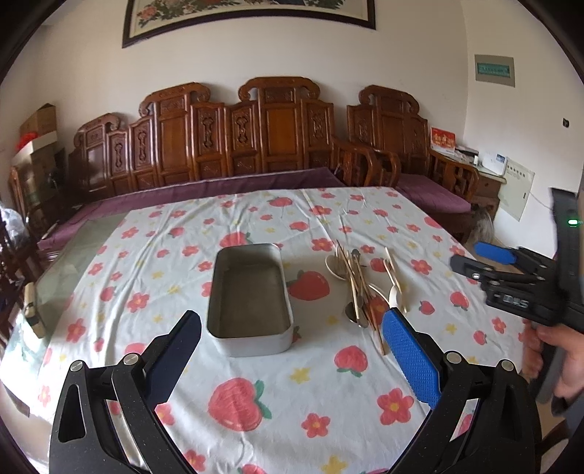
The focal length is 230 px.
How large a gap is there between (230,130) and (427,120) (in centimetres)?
147.3

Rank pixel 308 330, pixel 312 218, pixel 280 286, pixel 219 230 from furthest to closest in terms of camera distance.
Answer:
pixel 312 218
pixel 219 230
pixel 280 286
pixel 308 330

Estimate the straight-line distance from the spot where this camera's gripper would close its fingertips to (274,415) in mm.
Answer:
201

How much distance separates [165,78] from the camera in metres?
0.984

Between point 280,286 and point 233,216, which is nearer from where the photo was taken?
point 280,286

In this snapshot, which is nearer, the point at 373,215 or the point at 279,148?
the point at 373,215

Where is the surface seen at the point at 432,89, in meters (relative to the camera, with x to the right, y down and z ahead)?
(1.134, -1.280, 1.201)

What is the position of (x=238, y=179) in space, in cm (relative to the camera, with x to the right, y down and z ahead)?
(-30.7, -39.7, 123.8)

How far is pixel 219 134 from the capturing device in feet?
4.004

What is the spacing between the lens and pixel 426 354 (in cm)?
6.9

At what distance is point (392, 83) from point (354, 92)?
33.6 cm

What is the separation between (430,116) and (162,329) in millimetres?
2064

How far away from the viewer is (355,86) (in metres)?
1.203

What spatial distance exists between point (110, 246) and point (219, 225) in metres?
0.369

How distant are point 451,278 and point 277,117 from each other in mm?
1287

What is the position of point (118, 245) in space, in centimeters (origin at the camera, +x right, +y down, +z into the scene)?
(-52.1, -0.7, 52.6)

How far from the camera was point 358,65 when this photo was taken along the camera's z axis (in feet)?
3.658

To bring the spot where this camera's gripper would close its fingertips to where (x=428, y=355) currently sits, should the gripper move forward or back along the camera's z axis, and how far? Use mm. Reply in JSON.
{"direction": "back", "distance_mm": 63}

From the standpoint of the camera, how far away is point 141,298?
1.227 ft

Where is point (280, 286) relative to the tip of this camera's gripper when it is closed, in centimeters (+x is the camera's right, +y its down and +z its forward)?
(-2.2, 3.7, 28.3)

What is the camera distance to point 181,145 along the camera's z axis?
3.947 ft

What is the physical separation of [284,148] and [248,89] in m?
0.466

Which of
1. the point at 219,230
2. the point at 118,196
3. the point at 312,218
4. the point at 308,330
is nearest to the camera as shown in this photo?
the point at 308,330

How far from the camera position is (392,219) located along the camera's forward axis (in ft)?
2.084

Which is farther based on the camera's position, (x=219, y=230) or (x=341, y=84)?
(x=341, y=84)

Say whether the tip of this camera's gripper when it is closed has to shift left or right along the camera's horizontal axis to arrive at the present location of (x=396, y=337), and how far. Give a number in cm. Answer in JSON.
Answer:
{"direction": "right", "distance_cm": 5.1}

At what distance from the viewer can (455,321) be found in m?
0.325
